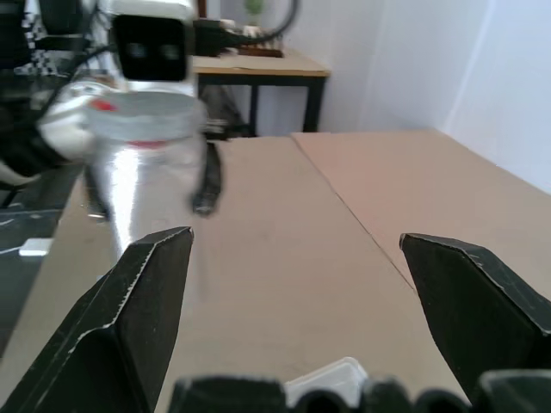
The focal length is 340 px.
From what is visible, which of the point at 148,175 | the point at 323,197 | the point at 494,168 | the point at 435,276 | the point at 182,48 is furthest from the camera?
the point at 494,168

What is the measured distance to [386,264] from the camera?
40.7 cm

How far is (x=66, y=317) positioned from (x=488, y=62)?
0.923 m

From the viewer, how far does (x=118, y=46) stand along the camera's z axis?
0.178m

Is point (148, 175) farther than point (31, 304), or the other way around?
point (31, 304)

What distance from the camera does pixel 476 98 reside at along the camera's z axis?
0.775 m

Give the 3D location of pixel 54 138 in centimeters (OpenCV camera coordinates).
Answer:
(-17.0, -5.3, 26.3)

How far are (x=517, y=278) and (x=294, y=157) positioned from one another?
58.6 centimetres

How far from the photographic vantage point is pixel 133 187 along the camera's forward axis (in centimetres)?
15.1

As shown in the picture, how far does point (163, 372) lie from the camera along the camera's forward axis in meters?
0.075

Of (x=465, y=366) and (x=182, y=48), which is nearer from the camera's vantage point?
(x=465, y=366)

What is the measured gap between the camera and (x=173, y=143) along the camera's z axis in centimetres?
15.1

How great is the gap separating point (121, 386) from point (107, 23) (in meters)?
0.176

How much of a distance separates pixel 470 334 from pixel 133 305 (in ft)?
0.231

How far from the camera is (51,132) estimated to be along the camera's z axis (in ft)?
0.852

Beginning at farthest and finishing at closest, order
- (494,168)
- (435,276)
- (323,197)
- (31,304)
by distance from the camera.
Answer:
(494,168) > (323,197) > (31,304) > (435,276)

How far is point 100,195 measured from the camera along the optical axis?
15.8cm

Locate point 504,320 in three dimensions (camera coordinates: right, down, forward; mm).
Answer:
(45, 22, 64)

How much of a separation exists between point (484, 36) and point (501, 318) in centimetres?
90.3

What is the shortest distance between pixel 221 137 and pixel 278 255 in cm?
21.6

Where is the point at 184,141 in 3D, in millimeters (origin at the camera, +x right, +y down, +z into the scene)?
(-39, -29, 154)

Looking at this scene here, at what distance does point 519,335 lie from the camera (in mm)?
61

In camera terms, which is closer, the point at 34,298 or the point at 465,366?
the point at 465,366
